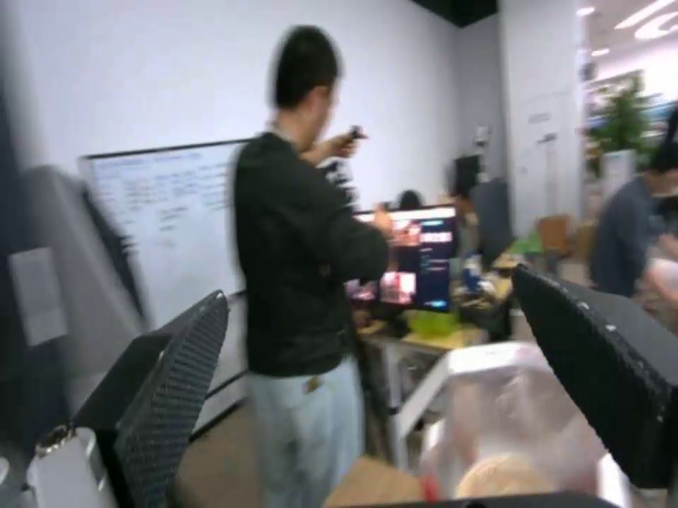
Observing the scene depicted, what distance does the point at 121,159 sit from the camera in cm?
197.8

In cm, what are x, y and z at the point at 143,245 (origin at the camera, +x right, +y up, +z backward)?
(-120.5, 6.9, -208.0)

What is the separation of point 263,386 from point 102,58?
178.9 cm

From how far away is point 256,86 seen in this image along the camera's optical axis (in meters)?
2.628

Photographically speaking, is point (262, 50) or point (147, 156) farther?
point (262, 50)

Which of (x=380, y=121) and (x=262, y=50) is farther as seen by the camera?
(x=380, y=121)

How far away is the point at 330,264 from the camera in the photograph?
90.5cm

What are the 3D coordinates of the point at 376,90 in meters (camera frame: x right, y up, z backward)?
(0.401, 1.388, -3.716)

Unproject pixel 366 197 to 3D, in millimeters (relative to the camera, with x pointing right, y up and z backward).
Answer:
(293, 500, -3635)

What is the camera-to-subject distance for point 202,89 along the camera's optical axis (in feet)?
7.606

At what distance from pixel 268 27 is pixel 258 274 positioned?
2.265 m

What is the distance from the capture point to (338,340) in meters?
1.045

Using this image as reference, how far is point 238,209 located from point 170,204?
151.5cm

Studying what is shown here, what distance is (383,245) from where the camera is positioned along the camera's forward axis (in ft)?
2.960

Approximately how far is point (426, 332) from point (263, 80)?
200.8 cm

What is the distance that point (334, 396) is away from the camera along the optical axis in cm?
103.8

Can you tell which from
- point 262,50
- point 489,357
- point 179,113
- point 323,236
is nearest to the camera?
point 489,357

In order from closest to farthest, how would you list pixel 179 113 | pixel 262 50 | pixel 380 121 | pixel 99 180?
1. pixel 99 180
2. pixel 179 113
3. pixel 262 50
4. pixel 380 121

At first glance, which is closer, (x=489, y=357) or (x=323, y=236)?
(x=489, y=357)

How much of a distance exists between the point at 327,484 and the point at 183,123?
1963mm

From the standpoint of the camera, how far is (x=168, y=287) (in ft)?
7.078

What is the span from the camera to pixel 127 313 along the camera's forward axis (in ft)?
4.136

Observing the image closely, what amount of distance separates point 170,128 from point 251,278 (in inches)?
64.37
